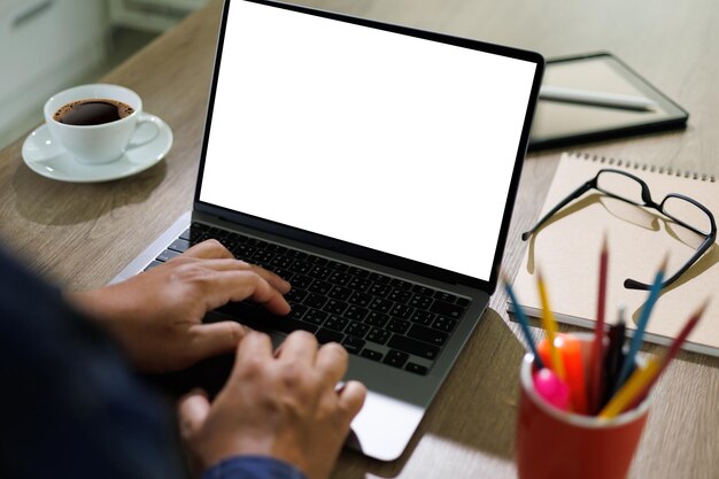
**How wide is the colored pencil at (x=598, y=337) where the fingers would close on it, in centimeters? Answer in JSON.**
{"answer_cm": 0.6}

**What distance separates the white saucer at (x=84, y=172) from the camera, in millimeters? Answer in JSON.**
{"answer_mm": 1397}

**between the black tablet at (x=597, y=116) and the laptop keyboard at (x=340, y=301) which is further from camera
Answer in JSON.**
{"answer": "black tablet"}

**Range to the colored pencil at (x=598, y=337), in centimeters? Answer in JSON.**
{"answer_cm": 97.2}

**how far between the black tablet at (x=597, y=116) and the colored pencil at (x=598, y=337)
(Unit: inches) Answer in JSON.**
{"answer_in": 22.8}

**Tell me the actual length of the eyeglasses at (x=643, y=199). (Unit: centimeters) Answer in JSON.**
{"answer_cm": 14.0}

